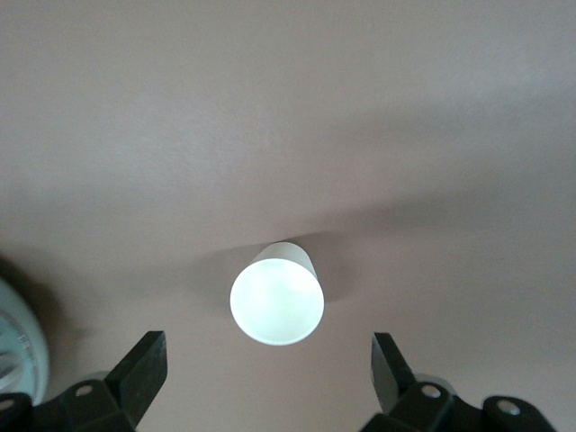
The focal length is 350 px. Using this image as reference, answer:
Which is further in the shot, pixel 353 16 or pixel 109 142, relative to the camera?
pixel 109 142

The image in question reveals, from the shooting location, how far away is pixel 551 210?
338 mm

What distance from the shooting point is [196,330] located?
1.264 feet

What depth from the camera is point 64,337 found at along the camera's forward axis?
1.295 feet

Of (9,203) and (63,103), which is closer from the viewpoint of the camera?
(63,103)

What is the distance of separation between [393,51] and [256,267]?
0.746 feet

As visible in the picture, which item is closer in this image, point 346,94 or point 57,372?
point 346,94

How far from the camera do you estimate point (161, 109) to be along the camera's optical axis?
33.3 centimetres

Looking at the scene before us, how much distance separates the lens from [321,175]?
340 mm

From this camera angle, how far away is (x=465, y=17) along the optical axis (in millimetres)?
304

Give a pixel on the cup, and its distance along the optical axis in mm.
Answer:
(277,301), 293 mm

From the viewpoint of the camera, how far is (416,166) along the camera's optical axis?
0.334 meters

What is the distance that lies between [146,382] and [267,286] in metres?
0.166

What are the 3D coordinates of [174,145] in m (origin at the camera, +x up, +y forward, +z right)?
(0.073, 0.340, -0.114)

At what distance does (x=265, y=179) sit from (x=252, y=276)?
0.342 feet

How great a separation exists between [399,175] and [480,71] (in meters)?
0.116

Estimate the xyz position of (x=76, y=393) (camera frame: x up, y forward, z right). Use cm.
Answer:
(-5.2, 10.3, -6.4)

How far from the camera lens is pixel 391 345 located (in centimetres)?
13.6
